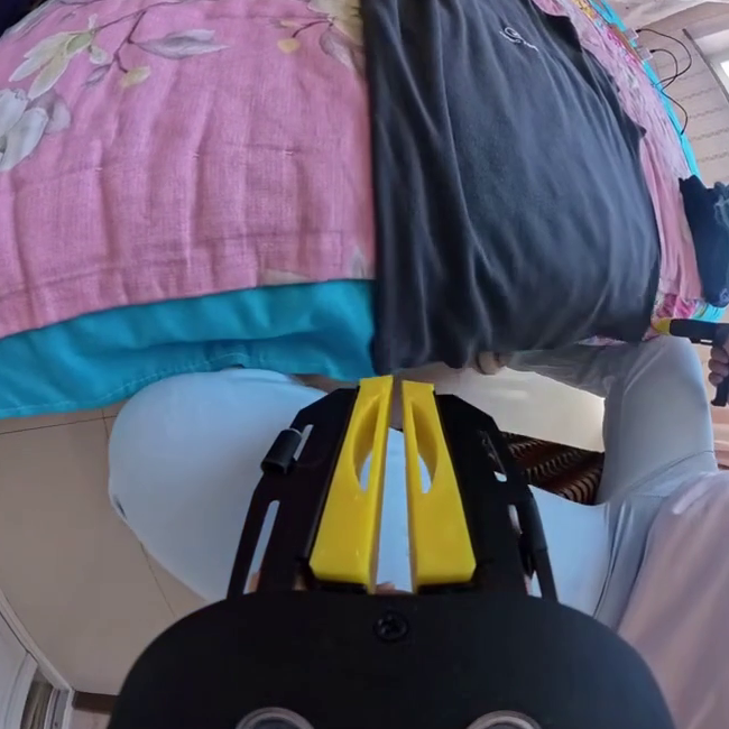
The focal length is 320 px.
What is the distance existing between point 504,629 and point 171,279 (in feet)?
0.61

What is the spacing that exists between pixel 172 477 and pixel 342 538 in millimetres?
127

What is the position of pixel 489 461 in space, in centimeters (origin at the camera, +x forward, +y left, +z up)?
(8.1, -3.5, -2.7)

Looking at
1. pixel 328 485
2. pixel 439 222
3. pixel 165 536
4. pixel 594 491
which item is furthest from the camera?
pixel 594 491

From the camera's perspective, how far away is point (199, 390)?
0.17 meters

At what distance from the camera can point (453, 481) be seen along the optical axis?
3.01 inches

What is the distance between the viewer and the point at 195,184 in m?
0.14

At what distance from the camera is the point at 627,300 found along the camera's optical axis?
1.023 ft

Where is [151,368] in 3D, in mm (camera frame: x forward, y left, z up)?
(179, 136, -1)

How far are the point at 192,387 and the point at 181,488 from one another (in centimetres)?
5.8

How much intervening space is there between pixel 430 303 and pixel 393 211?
0.223ft

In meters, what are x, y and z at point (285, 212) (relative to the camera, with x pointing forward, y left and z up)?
(0.156, 0.043, 0.080)

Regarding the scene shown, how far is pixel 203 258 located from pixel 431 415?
0.14 meters

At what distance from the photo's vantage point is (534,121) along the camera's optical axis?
0.709 ft

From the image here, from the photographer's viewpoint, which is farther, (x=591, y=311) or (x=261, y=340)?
(x=591, y=311)

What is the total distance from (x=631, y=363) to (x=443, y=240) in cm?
45.8

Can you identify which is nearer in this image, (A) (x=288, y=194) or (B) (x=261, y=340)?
(A) (x=288, y=194)

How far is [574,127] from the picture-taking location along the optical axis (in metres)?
0.24

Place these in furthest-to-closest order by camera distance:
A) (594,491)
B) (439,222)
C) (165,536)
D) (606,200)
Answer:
(594,491) → (606,200) → (439,222) → (165,536)

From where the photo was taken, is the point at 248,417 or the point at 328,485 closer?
the point at 328,485

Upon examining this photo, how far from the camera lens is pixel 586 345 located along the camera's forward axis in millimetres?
516

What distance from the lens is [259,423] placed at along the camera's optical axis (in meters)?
0.17

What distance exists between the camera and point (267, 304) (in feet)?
0.57
